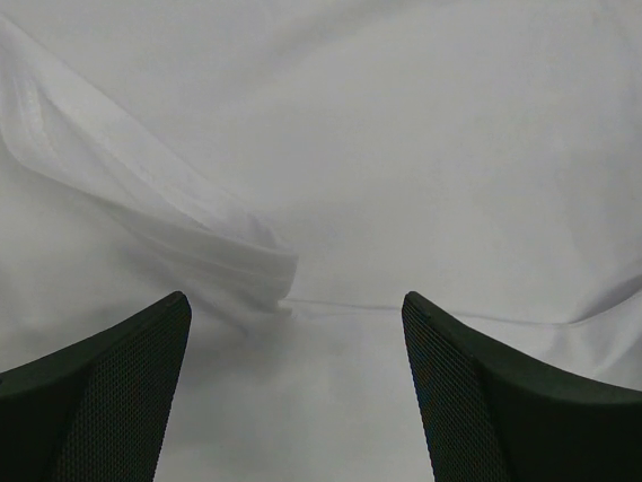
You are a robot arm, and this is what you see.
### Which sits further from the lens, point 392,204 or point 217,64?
point 392,204

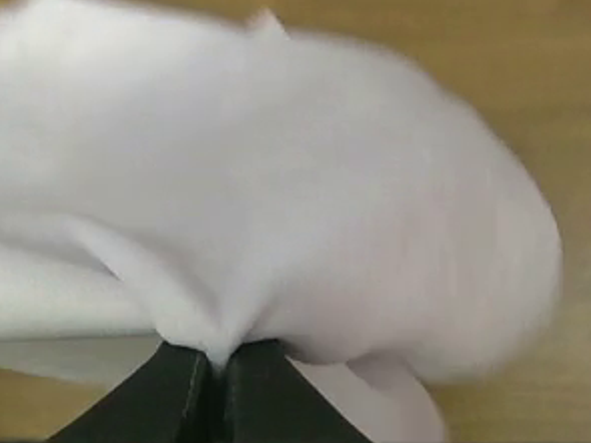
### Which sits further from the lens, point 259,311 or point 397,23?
point 397,23

